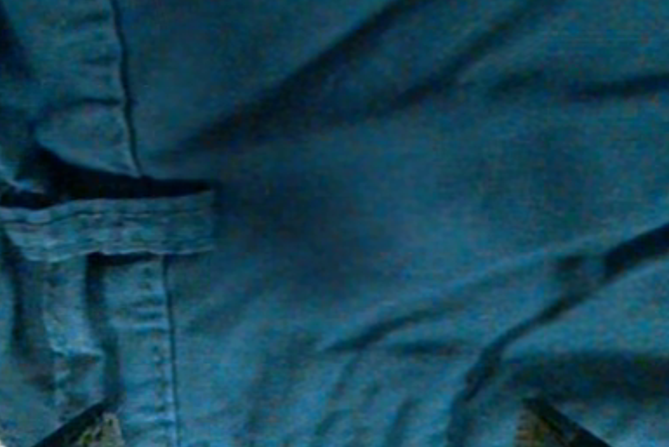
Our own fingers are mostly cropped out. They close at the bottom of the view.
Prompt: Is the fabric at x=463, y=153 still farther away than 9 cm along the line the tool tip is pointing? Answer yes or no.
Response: No.

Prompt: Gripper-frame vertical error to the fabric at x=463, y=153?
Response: Up 2.9 cm.

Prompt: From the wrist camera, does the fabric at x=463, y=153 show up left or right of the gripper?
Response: right

